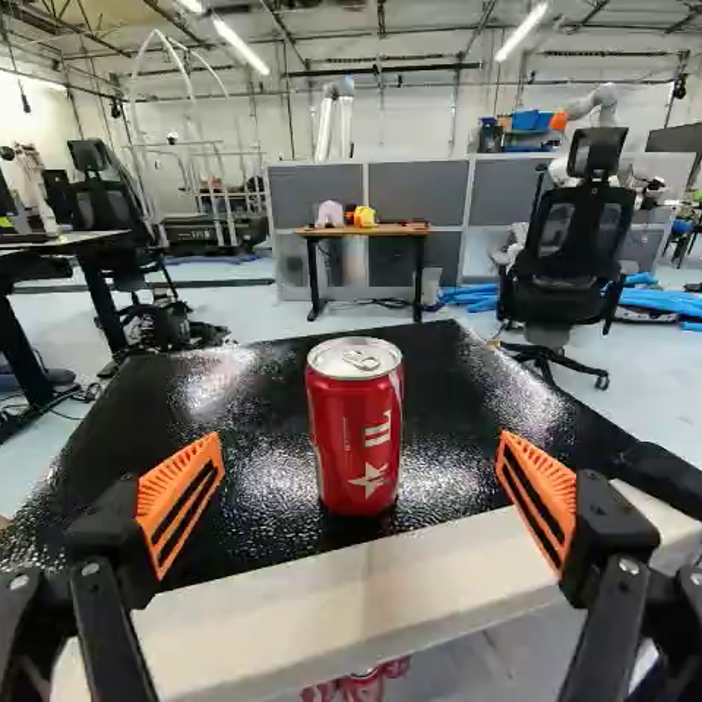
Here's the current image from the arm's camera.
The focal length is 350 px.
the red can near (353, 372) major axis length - 11.1 centimetres
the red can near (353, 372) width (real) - 5.3 centimetres
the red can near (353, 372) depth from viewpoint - 18.5 centimetres
